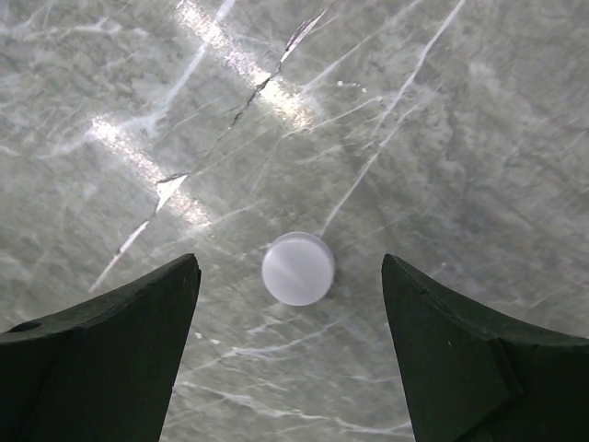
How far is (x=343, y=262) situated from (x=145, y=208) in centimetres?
11.9

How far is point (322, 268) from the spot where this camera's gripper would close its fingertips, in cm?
4.8

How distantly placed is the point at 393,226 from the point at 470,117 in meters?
0.07

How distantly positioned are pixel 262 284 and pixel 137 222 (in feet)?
0.27

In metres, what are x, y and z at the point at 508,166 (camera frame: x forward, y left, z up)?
(0.184, -0.106, 0.027)

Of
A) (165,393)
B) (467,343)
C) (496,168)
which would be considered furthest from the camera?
(496,168)

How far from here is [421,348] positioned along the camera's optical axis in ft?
0.32

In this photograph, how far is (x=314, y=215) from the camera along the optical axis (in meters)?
0.20

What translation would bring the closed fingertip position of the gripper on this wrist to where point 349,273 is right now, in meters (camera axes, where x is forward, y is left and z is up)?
(0.055, -0.032, -0.012)

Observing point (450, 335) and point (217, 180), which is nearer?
point (450, 335)

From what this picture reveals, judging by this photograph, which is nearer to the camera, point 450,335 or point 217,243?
point 450,335

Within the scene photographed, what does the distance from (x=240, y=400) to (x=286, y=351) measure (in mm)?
47

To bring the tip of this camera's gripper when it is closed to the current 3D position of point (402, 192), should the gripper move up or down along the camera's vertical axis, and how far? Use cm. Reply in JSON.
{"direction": "up", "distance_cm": 3.2}

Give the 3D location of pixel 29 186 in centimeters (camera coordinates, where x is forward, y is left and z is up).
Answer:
(21.7, 16.4, 2.0)

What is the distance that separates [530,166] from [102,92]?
0.23 meters

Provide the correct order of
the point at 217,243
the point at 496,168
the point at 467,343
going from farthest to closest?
1. the point at 217,243
2. the point at 496,168
3. the point at 467,343

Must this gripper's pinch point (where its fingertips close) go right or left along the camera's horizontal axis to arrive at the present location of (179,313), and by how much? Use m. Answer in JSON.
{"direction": "left", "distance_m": 0.038}

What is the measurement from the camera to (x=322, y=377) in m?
0.22

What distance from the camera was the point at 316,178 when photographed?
0.20 metres

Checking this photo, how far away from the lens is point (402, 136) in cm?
18.8

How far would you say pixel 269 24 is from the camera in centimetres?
18.5

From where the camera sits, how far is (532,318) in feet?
0.65

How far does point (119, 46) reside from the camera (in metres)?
0.20

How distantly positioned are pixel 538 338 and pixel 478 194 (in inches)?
5.39

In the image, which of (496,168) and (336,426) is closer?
(496,168)

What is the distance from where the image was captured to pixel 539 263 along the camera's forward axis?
19.1cm

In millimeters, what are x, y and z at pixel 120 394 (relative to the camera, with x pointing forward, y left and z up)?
(87, 44, -43)
